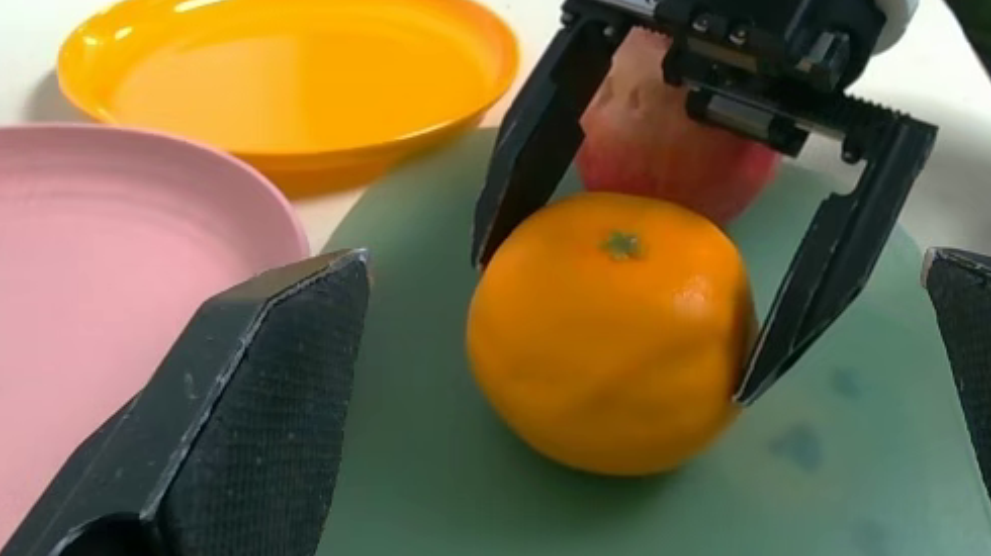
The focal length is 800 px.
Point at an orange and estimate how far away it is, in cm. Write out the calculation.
Pixel: (609, 310)
Opposite edges: (472, 303), (743, 361)
Size in the image = sqrt((743 - 472)**2 + (361 - 303)**2) = 277 px
Real size ~ 6.6 cm
Distance = focal length * real size / size in the image = 800 * 6.6 / 277 = 19.1 cm
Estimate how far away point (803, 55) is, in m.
0.187
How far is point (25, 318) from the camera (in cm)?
23.0
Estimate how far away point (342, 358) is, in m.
0.092
